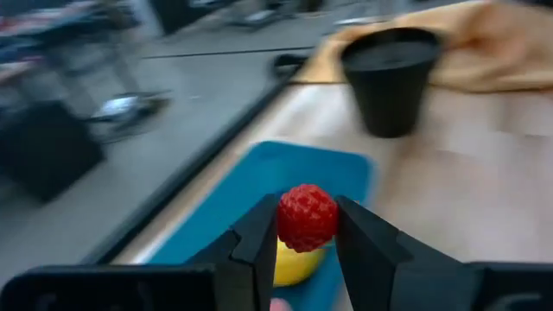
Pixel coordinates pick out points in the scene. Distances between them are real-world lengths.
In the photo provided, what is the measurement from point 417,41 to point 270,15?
14.439 feet

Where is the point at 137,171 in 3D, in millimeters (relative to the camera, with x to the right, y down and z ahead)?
(-1042, 98, 2056)

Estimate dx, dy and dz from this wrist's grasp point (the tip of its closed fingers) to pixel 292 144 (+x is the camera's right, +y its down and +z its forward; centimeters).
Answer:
(0.3, -3.2, 16.7)

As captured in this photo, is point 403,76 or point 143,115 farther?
point 143,115

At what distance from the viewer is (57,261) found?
1.55 metres

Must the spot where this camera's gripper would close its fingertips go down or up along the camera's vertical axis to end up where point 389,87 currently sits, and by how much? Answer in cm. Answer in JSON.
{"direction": "up", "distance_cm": 9.5}

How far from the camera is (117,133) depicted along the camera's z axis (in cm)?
257.6

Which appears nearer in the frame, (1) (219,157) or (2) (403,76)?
(2) (403,76)

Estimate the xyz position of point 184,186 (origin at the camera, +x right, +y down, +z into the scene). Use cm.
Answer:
(-13.3, 3.9, 39.4)

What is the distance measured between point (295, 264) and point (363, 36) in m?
0.29

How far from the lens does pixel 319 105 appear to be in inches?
18.67

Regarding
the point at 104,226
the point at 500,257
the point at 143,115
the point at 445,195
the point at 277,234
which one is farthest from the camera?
the point at 143,115

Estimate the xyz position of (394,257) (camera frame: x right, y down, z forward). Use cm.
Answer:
(2.5, 2.2, 6.1)

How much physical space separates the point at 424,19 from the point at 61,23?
9.600ft

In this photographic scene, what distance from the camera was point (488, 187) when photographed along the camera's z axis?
0.886 feet

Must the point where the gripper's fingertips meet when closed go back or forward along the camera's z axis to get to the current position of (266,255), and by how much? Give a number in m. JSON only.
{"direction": "back", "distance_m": 0.037}

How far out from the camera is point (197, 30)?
466.7cm

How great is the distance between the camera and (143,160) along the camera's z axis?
2168 mm

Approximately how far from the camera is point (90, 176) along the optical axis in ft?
7.06

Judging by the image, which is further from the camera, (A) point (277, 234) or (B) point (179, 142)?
(B) point (179, 142)

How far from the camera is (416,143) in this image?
0.34m

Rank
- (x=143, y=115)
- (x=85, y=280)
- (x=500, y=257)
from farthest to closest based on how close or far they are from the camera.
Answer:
(x=143, y=115), (x=500, y=257), (x=85, y=280)

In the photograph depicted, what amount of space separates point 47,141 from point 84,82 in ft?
5.70

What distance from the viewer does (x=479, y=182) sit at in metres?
0.28

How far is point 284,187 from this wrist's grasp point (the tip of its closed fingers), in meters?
0.20

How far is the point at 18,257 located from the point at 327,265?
7.093 feet

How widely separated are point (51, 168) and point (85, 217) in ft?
1.64
